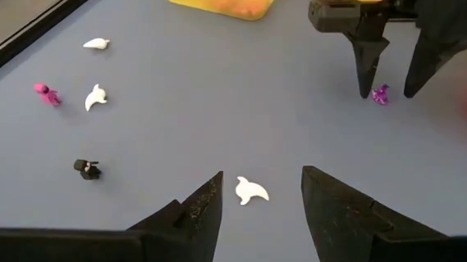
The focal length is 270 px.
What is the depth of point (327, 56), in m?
0.338
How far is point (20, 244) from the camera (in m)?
0.035
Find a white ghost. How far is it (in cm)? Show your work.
Position in the image: (253, 191)
Edges: (236, 191), (261, 186)
Apparent size = sqrt((261 - 236)^2 + (191 - 186)^2) = 25 px
Actual size: about 2.5 cm
Distance = focal length * actual size / apparent size = 270 * 2.5 / 25 = 27.0 cm
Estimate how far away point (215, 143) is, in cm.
29.3
